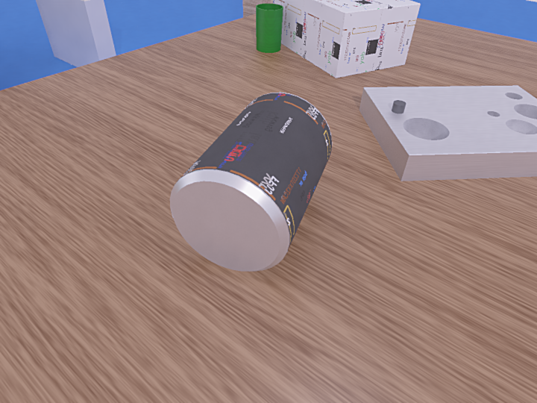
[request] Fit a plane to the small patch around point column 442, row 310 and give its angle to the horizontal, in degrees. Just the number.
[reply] 0
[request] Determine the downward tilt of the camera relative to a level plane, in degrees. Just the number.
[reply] 40
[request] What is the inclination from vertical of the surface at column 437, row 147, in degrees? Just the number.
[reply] 90
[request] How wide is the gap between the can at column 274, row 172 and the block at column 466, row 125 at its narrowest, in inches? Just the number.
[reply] 2.6
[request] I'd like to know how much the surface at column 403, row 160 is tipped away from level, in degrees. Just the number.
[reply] 90
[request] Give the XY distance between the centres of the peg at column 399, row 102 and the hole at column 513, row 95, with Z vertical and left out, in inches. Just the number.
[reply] 5.4
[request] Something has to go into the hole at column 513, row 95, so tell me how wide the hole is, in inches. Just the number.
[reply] 0.6
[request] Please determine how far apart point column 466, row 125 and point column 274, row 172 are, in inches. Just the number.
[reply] 8.9
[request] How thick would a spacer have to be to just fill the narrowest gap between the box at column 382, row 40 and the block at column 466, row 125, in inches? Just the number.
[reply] 3.4
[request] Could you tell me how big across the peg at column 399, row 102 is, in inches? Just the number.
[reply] 0.5
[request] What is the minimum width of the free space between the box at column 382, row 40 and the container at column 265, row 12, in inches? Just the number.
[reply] 0.3
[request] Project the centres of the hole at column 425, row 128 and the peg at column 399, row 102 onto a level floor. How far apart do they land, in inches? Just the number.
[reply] 1.4
